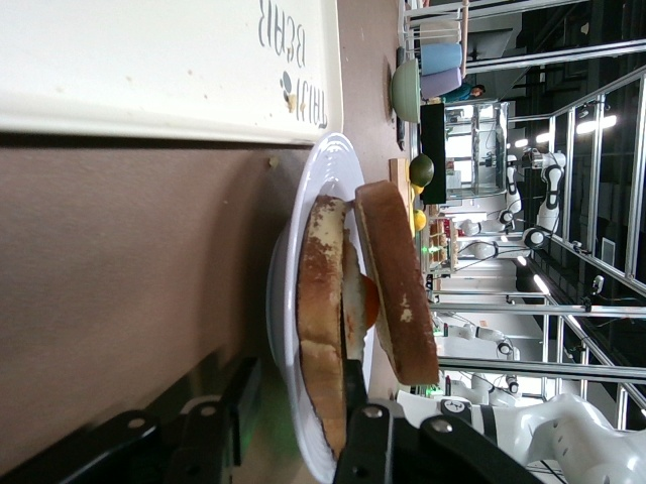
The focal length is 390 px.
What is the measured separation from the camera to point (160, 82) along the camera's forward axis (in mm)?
137

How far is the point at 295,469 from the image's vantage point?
0.852 feet

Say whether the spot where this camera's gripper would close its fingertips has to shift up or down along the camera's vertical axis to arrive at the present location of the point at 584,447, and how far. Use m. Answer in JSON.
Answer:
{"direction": "down", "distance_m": 0.267}

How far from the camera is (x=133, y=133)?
113 mm

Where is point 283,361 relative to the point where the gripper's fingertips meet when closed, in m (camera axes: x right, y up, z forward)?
(-0.010, 0.007, 0.024)

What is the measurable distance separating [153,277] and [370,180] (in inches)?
18.82

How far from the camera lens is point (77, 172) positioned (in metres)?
0.107

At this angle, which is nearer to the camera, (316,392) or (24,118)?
(24,118)

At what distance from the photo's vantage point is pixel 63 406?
4.01 inches

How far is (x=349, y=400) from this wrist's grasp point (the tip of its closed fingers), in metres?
0.043

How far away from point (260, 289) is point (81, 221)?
11.8 centimetres

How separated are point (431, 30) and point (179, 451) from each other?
1207 mm

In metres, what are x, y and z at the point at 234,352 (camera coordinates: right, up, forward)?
(-0.044, -0.051, 0.187)

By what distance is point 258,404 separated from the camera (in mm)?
162

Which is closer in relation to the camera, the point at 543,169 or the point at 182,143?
the point at 182,143

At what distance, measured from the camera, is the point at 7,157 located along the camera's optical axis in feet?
0.295

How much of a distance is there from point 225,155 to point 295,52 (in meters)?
0.126

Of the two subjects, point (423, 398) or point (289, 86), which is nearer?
point (289, 86)

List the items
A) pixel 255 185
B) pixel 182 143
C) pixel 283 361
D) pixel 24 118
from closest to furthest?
pixel 24 118 → pixel 182 143 → pixel 283 361 → pixel 255 185

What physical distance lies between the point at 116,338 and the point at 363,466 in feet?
0.271

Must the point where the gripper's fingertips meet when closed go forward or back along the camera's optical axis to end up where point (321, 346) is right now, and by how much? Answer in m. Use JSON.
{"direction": "forward", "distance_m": 0.019}

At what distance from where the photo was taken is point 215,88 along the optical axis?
17.2 cm

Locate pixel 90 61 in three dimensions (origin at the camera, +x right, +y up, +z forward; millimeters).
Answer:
(-66, 52, 109)

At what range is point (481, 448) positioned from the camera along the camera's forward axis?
0.327 feet

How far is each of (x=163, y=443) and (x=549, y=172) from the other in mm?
2556

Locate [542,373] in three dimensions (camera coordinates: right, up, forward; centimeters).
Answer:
(74.3, -43.7, 133.2)

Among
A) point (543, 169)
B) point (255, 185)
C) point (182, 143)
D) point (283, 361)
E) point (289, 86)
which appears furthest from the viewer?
point (543, 169)
